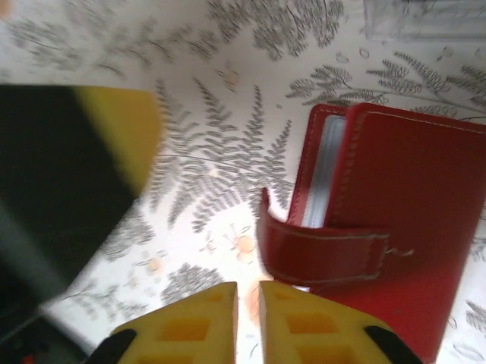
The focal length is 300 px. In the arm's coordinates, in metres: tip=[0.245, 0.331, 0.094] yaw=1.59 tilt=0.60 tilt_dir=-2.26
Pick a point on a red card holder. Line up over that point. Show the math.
Red card holder: pixel (407, 271)
Going straight down, the gripper lands at: (313, 237)
Error right in the image ≈ 0.046 m
Error up in the image ≈ -0.001 m
Image right, in the arm's axes = (cos(yaw), sin(yaw)) = (cos(1.59), sin(1.59)) = (-0.019, 1.000)
Image up, in the arm's axes = (-sin(yaw), cos(yaw)) = (-1.000, -0.019)
Move = error right × image right + error up × image up = 0.046 × (-0.019, 1.000) + (-0.001) × (-1.000, -0.019) = (0.000, 0.046) m
New position = tip + move = (0.245, 0.331) + (0.000, 0.046) = (0.245, 0.377) m
Distance to move = √(0.000² + 0.046²) = 0.046 m
Lined up before the move (within 0.02 m)? 0.046 ≥ 0.02, so no
